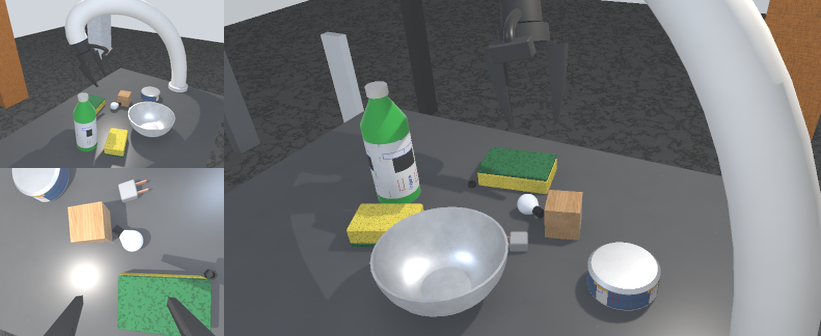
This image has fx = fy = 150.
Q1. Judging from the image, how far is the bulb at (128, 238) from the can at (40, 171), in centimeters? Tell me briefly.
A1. Around 16.6 cm, point to point.

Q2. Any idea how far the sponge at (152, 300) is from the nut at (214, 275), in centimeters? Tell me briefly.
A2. 9.2 cm or so.

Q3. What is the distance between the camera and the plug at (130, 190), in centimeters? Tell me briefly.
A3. Its depth is about 21.0 cm.

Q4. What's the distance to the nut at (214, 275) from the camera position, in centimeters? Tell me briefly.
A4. Somewhere near 19.9 cm.

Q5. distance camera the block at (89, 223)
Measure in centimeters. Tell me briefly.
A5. 19.0 cm.

